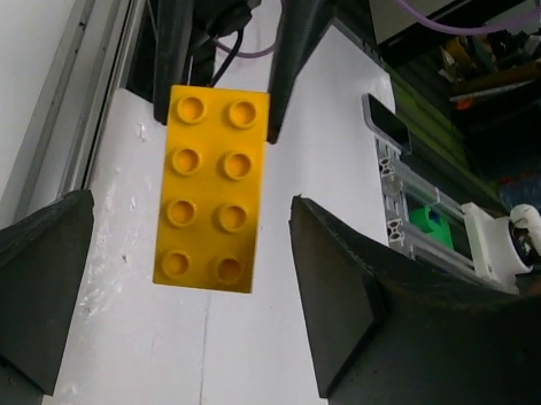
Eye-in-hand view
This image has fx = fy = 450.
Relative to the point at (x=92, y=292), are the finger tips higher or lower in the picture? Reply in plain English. The finger tips are higher in the picture.
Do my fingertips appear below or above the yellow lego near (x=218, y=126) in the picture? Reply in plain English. In the picture, the fingertips are below the yellow lego near (x=218, y=126).
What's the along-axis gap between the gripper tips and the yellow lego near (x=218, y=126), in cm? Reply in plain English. In the pointing direction, the distance still to close between the jaws and the yellow lego near (x=218, y=126) is 1.5 centimeters.
